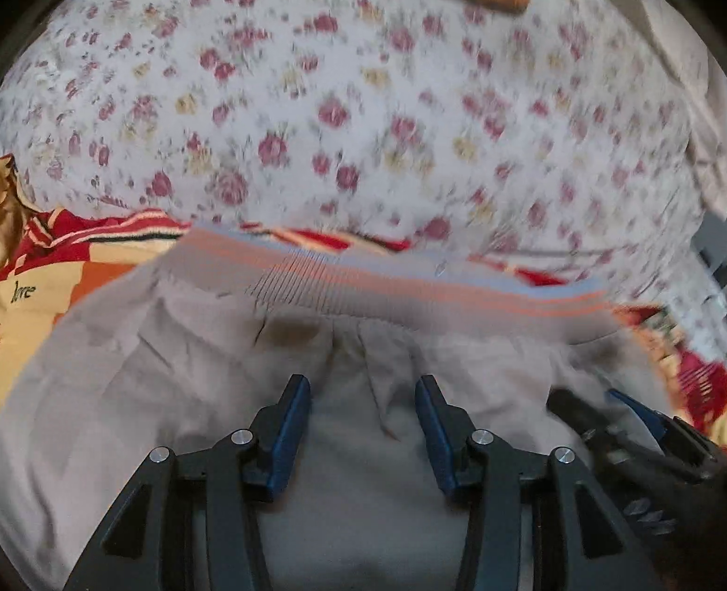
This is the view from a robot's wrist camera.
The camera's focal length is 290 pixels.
Prompt: What's the depth to the spot at (305, 200) (centimetres)?
Response: roughly 22.8 centimetres

Prompt: What's the depth to the spot at (239, 441) (centimetres)?
Response: roughly 7.0 centimetres

Prompt: What's the depth to the spot at (429, 304) (centimetres)?
Response: roughly 17.0 centimetres

Prompt: What's the depth to the spot at (531, 139) (centimetres)?
Response: roughly 23.7 centimetres

